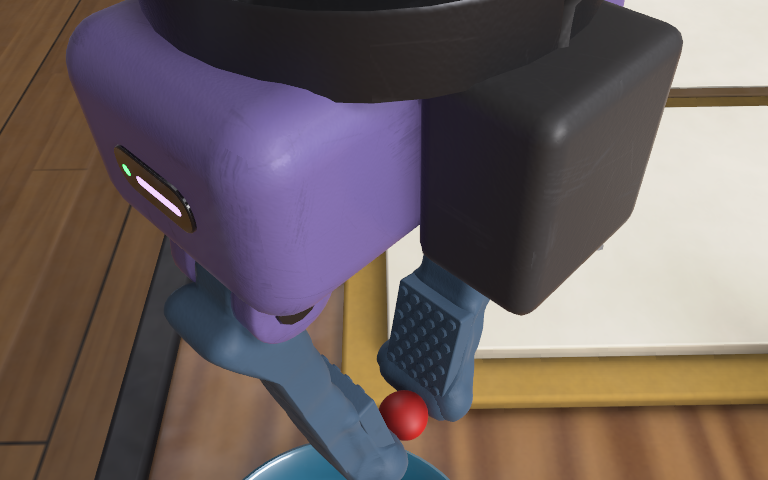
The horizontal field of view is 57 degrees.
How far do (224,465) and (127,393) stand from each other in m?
0.080

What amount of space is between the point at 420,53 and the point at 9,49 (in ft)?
8.104

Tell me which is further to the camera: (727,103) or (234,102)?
(727,103)

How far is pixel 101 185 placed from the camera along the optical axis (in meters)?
1.728

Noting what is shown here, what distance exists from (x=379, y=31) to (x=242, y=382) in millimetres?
401

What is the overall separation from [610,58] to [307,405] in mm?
90

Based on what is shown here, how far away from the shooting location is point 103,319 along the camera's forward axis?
1.436 metres

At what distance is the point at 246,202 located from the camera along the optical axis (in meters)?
0.082

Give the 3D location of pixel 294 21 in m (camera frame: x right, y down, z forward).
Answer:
(-0.010, -0.024, 0.078)

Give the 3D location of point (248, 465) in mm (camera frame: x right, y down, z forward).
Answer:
(-79, 132, 412)

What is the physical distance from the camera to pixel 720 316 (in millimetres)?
455

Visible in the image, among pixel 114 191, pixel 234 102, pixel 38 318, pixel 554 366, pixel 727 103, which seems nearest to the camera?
pixel 234 102

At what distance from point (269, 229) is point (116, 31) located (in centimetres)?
3.6

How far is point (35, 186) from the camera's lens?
172.7cm

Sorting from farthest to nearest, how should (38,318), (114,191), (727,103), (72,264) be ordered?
(114,191) > (72,264) > (38,318) > (727,103)

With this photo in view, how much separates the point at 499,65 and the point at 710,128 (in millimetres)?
578

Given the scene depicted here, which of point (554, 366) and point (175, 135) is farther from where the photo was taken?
point (554, 366)

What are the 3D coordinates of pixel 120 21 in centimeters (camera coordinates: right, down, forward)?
(-3.6, -3.0, 9.6)

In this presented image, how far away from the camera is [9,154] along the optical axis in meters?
1.816

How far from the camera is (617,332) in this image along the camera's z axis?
44.7 cm

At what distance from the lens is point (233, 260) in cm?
9.2

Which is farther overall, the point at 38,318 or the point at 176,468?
the point at 38,318

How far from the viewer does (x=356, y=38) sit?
3.08 inches
